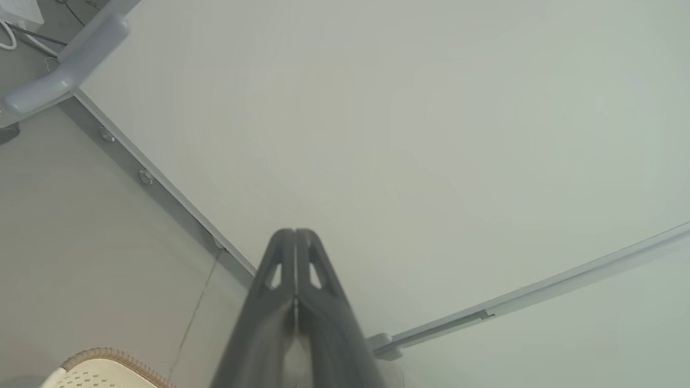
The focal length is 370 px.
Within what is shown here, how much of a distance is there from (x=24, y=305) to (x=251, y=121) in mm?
468

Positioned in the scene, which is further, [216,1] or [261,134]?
[261,134]

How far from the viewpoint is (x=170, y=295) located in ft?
2.332

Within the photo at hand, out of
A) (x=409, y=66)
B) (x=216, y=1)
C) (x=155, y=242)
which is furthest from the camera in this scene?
(x=155, y=242)

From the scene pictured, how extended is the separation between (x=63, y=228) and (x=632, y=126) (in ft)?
3.348

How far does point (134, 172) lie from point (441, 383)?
106.0 cm

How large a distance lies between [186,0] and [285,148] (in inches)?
11.91

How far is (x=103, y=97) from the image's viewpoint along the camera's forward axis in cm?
66.4

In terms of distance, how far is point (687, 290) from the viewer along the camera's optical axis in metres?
0.938

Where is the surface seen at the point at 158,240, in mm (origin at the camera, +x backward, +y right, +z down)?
(-758, -399, 99)

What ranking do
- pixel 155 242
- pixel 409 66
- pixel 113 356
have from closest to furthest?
1. pixel 113 356
2. pixel 409 66
3. pixel 155 242

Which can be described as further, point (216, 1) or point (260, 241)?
point (260, 241)

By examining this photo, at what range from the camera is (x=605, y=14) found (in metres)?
0.624

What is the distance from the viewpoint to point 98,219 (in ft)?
2.122

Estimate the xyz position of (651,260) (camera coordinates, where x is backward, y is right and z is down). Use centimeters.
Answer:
(-89.1, 69.4, 15.1)

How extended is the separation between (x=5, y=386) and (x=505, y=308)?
1027 mm

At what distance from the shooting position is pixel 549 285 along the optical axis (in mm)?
947

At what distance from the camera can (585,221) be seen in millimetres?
841

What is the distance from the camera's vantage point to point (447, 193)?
31.52 inches

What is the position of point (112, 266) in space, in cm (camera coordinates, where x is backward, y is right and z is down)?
(-62.5, -41.9, 13.0)

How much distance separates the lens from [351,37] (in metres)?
0.634

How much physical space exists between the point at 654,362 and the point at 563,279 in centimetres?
45.8

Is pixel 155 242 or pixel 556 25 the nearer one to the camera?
pixel 556 25
